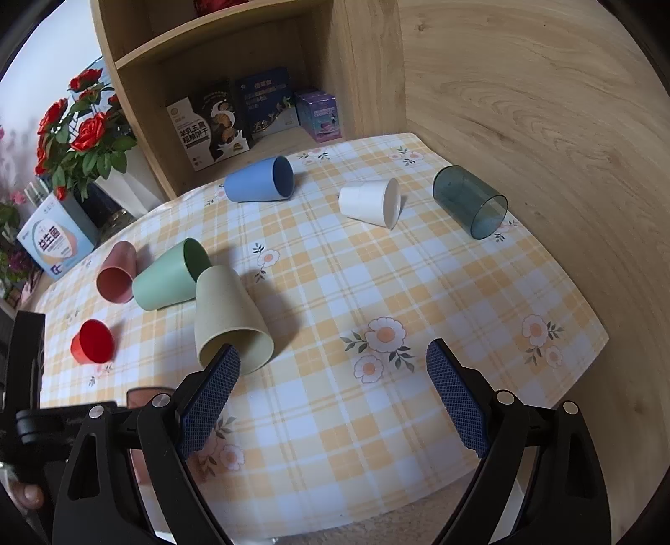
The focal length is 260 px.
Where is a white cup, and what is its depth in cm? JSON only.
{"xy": [373, 203], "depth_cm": 29.8}
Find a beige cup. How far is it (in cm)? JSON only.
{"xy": [226, 315], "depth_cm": 20.5}
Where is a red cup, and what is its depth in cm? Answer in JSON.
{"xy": [115, 290], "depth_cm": 32.3}
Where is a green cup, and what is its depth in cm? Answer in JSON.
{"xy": [168, 282], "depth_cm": 26.5}
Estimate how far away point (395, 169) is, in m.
0.429
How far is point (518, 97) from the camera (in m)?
0.207
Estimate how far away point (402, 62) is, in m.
0.386
